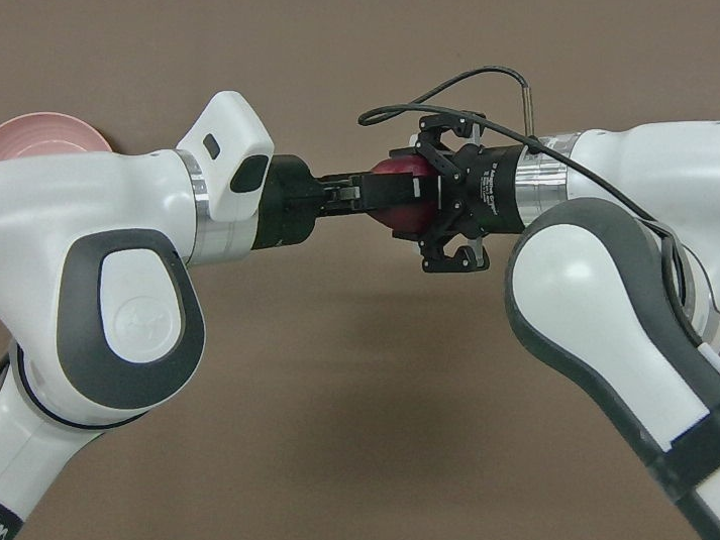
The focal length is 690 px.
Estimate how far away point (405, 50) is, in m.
0.902
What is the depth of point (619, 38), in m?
0.913
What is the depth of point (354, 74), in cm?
89.8
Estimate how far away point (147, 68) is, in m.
0.892
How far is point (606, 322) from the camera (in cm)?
37.6
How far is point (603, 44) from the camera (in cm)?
90.8
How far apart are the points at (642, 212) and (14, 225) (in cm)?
39.6
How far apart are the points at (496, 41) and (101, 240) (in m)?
0.593
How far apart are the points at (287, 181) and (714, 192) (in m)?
0.315
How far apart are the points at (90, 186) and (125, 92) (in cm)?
49.9
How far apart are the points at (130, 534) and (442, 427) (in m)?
0.382
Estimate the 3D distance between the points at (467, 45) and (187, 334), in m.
0.571
